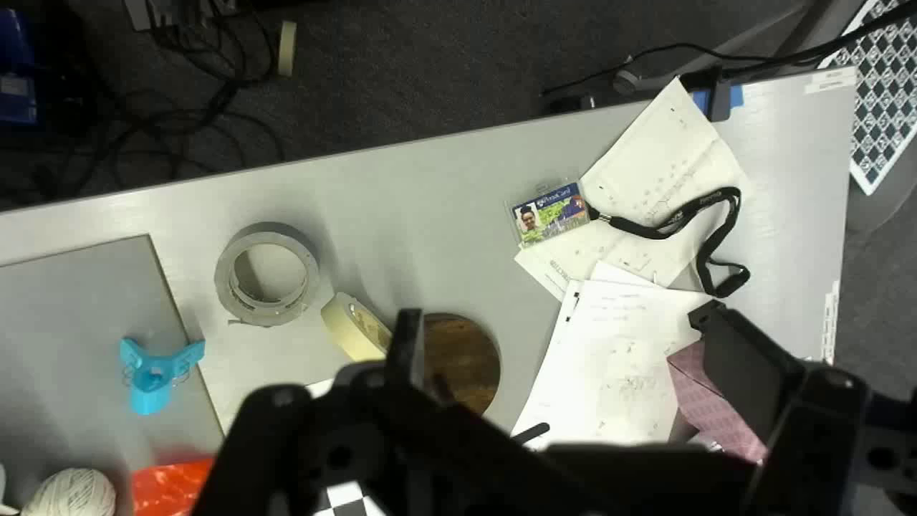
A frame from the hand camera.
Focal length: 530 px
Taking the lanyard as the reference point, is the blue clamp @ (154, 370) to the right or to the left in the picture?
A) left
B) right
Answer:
A) left
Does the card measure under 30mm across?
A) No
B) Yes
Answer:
A) No
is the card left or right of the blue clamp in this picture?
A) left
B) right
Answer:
B) right
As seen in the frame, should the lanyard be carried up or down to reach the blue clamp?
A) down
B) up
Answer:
A) down
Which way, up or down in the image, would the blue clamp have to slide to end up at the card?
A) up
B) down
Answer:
A) up
